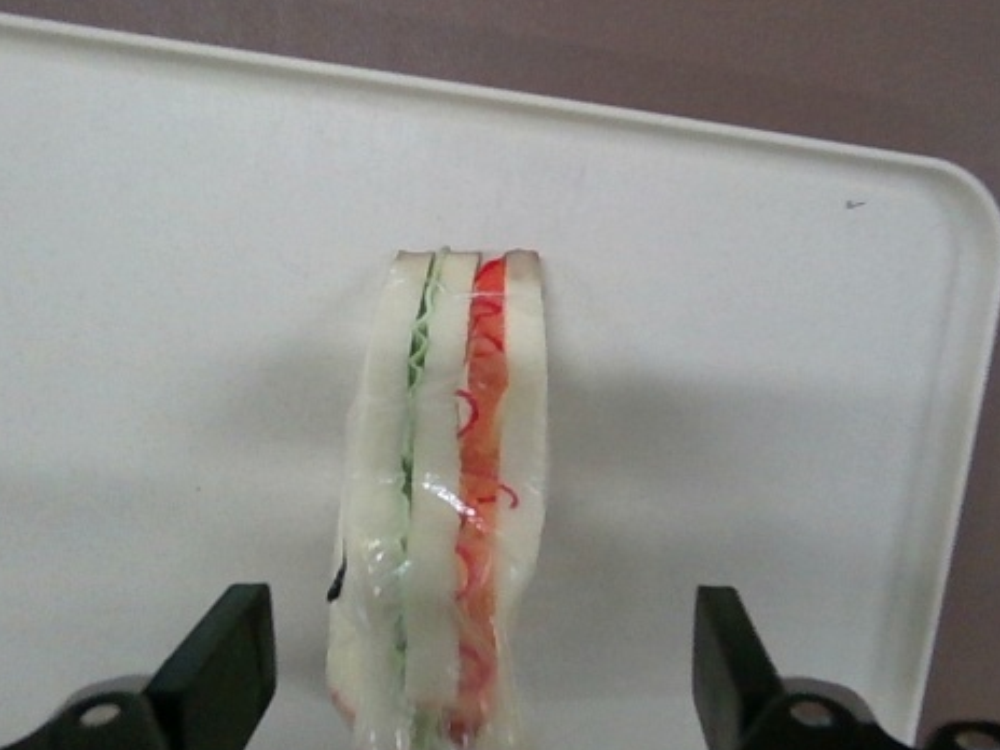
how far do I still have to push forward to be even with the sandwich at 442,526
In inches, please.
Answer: Looks like 1.4 in.
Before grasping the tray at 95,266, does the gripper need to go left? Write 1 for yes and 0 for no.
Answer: 1
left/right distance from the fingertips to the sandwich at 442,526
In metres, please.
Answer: Should be 0.013 m left.
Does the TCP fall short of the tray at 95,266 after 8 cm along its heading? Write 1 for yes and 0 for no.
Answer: 1
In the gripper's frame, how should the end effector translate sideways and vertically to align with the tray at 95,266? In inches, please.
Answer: Move 4.9 in left and 2.3 in up.
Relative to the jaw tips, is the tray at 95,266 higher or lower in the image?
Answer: The tray at 95,266 is higher in the image.
